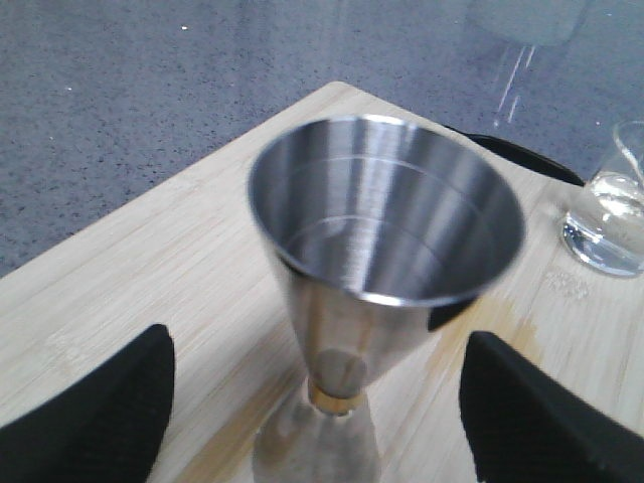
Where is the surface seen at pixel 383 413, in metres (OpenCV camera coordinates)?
(0.022, 0.069, 0.179)

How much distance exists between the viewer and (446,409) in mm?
183

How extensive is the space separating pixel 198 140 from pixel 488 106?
22.4 centimetres

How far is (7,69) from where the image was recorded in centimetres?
34.5

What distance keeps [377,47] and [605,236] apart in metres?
0.272

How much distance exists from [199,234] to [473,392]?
15.7 centimetres

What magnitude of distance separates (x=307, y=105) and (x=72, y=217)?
15.7 centimetres

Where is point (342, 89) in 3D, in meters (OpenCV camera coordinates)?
(0.014, -0.092, 0.347)

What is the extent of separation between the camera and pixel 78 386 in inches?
3.29

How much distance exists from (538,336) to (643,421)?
0.046m

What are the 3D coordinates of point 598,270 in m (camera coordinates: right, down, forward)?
(0.135, 0.024, 0.246)

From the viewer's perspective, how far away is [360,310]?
0.079 meters

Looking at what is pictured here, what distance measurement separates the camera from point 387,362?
0.100 metres

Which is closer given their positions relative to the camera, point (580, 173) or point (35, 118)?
point (35, 118)

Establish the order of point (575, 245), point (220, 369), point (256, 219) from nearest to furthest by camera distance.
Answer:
point (256, 219) < point (220, 369) < point (575, 245)

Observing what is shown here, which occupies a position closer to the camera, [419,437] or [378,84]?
[419,437]

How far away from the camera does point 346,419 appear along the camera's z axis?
6.64 inches

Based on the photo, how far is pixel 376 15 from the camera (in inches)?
19.59

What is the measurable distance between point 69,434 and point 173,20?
1.403 feet

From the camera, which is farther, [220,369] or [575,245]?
[575,245]

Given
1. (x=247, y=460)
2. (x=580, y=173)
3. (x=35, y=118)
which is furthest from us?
(x=580, y=173)

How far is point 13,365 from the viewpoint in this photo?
0.572 ft

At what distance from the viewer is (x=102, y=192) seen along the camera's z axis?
26.9 cm
